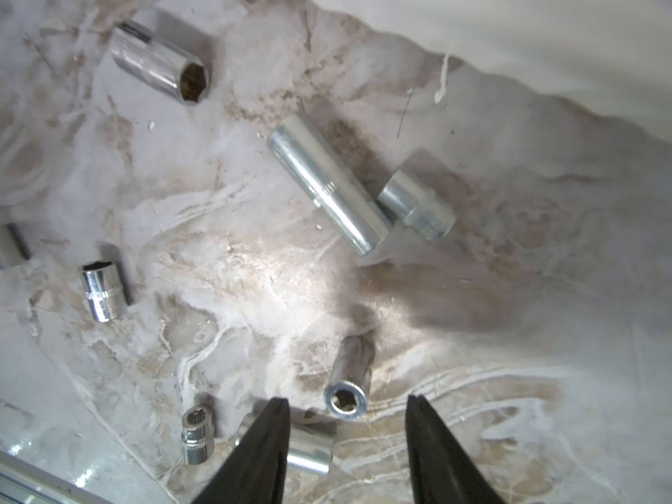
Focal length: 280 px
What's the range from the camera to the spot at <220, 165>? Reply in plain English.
The spot at <220, 165> sits about 11 centimetres away.

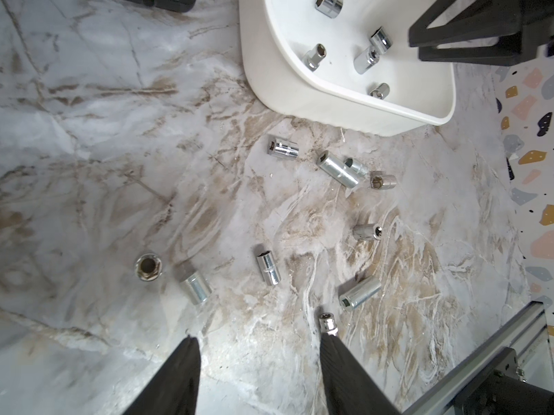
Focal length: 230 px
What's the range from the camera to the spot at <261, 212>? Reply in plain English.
The spot at <261, 212> sits about 21 centimetres away.

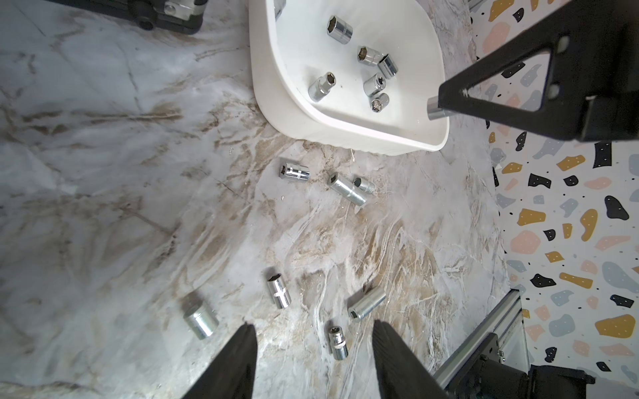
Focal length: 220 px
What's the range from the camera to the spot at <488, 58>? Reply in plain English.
The spot at <488, 58> sits about 14 centimetres away.

